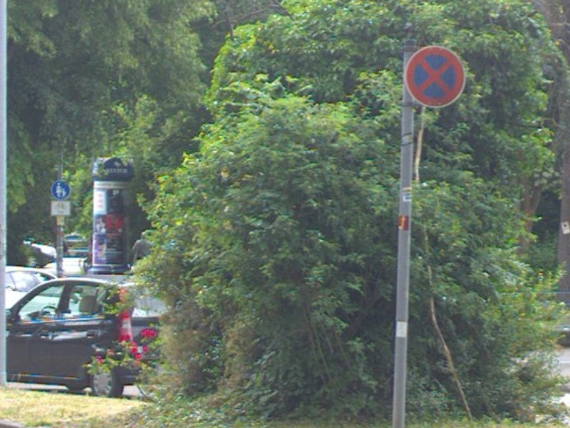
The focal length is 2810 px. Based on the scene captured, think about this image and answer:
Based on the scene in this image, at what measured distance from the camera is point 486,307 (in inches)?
883

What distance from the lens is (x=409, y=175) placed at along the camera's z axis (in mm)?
22643

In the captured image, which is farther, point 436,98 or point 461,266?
point 461,266

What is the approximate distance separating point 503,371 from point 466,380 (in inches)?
13.3

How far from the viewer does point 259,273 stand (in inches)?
874

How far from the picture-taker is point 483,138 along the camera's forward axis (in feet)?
76.5

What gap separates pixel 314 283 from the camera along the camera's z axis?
22.2 metres

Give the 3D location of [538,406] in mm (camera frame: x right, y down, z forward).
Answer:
(2156, 1627, 23824)

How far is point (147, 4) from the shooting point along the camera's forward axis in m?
53.1

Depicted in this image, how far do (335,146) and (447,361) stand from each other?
7.38 ft

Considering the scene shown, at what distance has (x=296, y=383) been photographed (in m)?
22.7

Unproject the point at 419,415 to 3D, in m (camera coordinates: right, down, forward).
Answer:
(0.91, 1.35, 18.92)

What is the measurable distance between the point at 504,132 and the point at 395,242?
1.77 meters

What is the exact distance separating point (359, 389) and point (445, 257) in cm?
124

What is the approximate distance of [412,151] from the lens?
22783 millimetres

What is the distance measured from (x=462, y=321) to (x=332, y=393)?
121 centimetres

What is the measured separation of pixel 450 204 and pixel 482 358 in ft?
6.54

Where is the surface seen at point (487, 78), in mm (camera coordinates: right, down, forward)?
(1379, -919, 19113)

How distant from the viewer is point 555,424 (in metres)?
24.1
